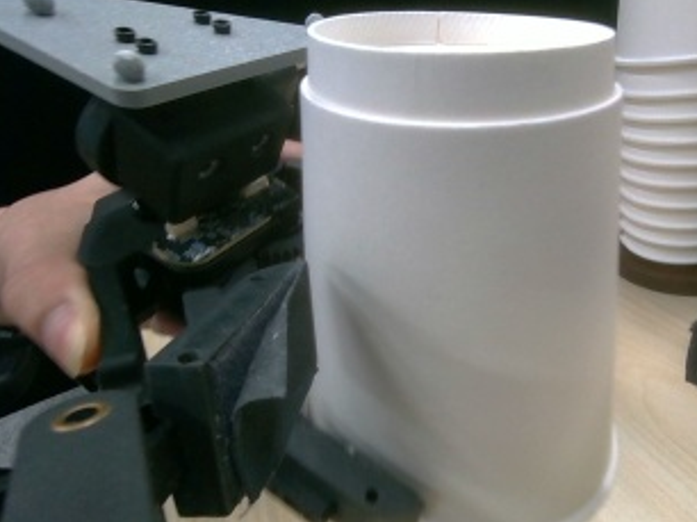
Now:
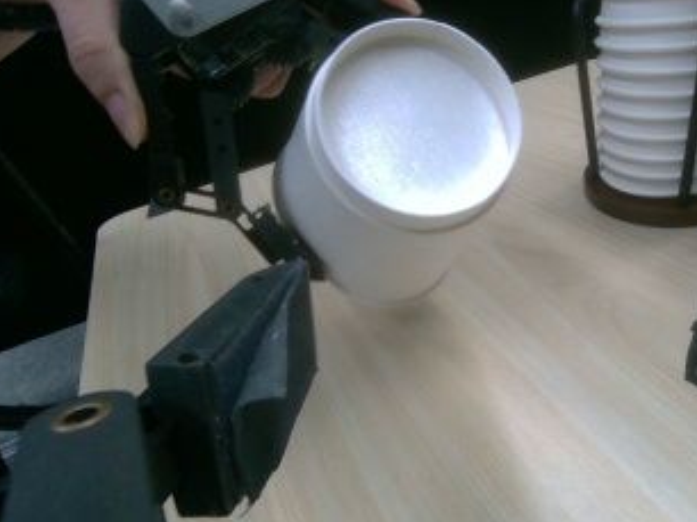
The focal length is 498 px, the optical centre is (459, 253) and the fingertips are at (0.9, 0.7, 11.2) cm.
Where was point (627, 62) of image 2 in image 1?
[648, 132]
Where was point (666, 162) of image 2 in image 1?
[691, 230]
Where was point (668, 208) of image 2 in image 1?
[695, 276]
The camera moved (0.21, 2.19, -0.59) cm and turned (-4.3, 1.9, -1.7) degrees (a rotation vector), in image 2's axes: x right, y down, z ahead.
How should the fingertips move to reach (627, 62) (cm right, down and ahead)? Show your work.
In image 1: (648, 132)
Lens distortion: small
Corrected for the turn = (648, 132) rotated by (4.3, -1.9, 1.7) degrees = (637, 99)
Parallax in y = 99 − 62 = 37 px
Pixels from centre = 99 − 253 = -154 px
Depth = (focal length × move down − pixels from centre × move ahead) / parallax = (498 × 2.19 − (-154) × (-0.59)) / 37 = (1090.62 − 90.86) / 37 = 999.76 / 37 = 27.0 cm
Right of the camera = (x − centre x) × depth / focal length = (627 − 459) × 27.0 / 498 = 9.1 cm
Down from the camera = (y − centre y) × depth / focal length = (62 − 253) × 27.0 / 498 = -10.4 cm
From the fingertips = (right, down, depth) − fingertips = (9.1, -10.4, 27.0) − (0.9, 0.7, 11.2) = (8.2, -11.1, 15.8) cm
Would closing now pinch that exact spot? no
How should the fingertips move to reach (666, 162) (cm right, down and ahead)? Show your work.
In image 1: (691, 230)
Lens distortion: small
Corrected for the turn = (691, 230) rotated by (4.3, -1.9, 1.7) degrees = (674, 200)
Parallax in y = 200 − 162 = 38 px
Pixels from centre = 200 − 253 = -53 px
Depth = (focal length × move down − pixels from centre × move ahead) / parallax = (498 × 2.19 − (-53) × (-0.59)) / 38 = (1090.62 − 31.27) / 38 = 1059.35 / 38 = 27.9 cm
Right of the camera = (x − centre x) × depth / focal length = (666 − 459) × 27.9 / 498 = 11.6 cm
Down from the camera = (y − centre y) × depth / focal length = (162 − 253) × 27.9 / 498 = -5.1 cm
From the fingertips = (right, down, depth) − fingertips = (11.6, -5.1, 27.9) − (0.9, 0.7, 11.2) = (10.7, -5.8, 16.7) cm
Would closing now pinch that exact spot? no
